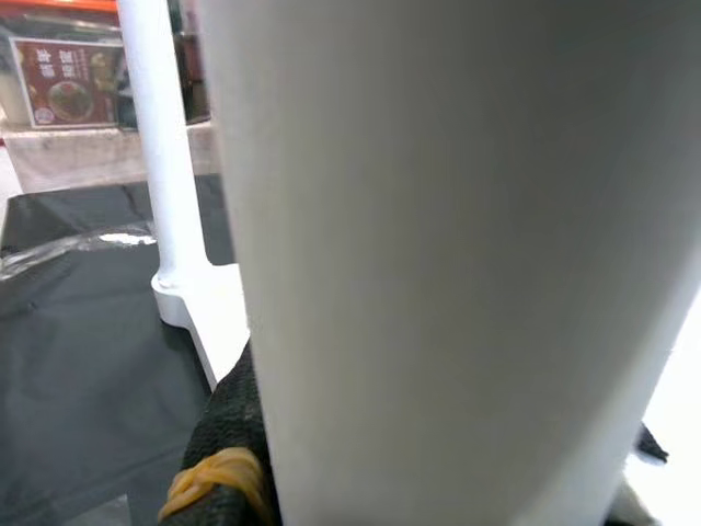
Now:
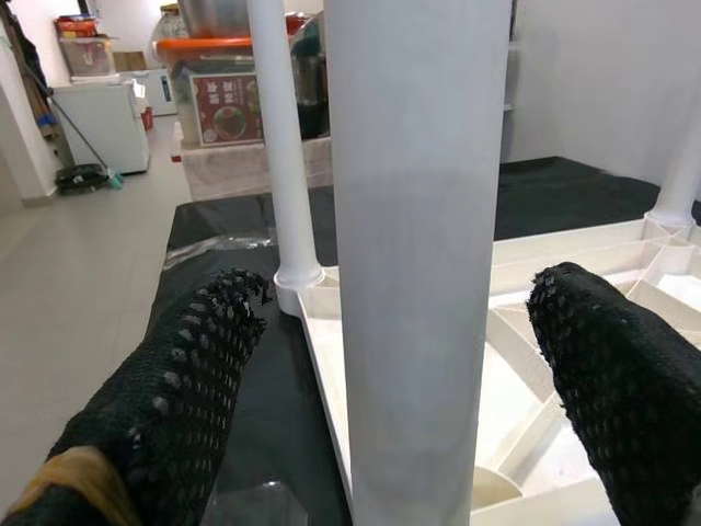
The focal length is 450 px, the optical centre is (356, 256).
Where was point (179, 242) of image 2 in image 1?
[21, 243]
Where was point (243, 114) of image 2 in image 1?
[89, 92]
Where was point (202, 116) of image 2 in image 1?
[31, 91]
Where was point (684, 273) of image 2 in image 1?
hidden
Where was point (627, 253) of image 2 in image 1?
hidden
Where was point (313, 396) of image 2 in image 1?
hidden
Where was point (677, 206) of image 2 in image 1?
hidden
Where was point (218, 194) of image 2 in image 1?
[60, 187]
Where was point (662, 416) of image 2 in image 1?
on the gripper
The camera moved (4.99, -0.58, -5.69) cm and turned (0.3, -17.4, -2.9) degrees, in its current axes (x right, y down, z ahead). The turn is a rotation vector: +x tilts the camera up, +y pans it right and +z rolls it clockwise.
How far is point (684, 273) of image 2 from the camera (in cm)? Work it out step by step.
Match in image 1: hidden, so can't triangulate
Depth ≈ 50.4 cm
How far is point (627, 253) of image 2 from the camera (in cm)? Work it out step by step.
Match in image 1: hidden, so can't triangulate
Depth ≈ 53.2 cm
